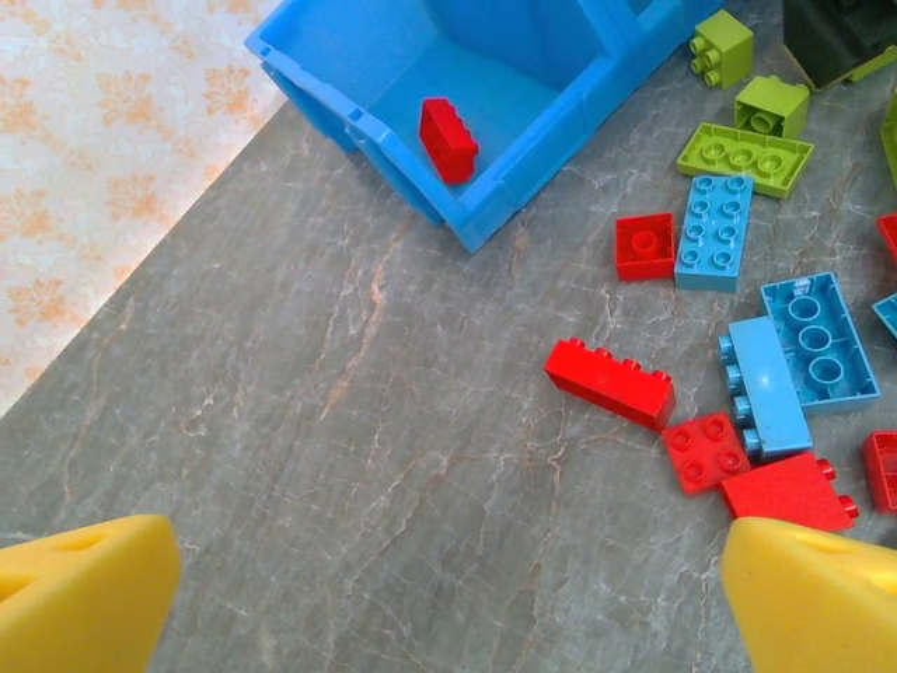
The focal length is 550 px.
| the lt-blue brick seen at [718, 213] grasp width | 0.033 meters |
| the lt-blue brick seen at [718, 213] len | 0.066 meters |
| front-most of the red lego seen at [639, 396], the green brick seen at [718, 150] | the red lego |
| the lt-blue brick seen at [718, 213] range from camera | 0.305 meters |
| line length the lt-blue brick seen at [718, 213] to the red lego seen at [639, 396] | 0.118 meters |
